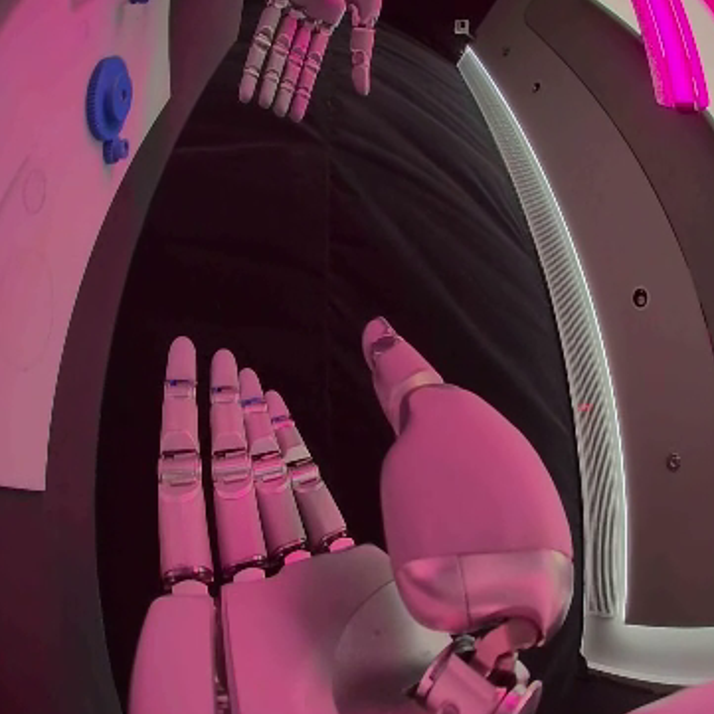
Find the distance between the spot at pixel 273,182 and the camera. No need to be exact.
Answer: around 26 in
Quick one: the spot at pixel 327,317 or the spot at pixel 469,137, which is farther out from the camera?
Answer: the spot at pixel 469,137
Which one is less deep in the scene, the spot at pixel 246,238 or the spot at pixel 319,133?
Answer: the spot at pixel 246,238
